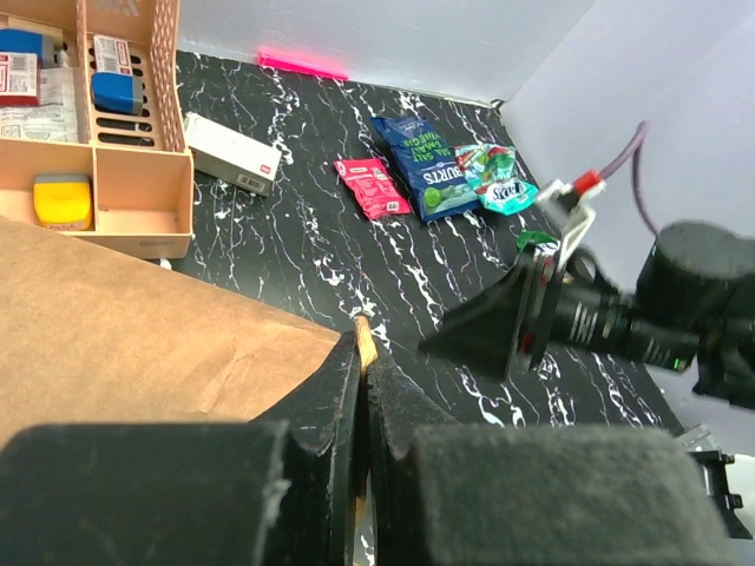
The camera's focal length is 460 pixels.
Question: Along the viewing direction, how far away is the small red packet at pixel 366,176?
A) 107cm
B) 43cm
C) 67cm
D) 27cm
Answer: C

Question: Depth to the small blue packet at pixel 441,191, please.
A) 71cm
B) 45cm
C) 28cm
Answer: A

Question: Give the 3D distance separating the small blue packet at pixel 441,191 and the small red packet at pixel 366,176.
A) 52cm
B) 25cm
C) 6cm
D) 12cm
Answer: D

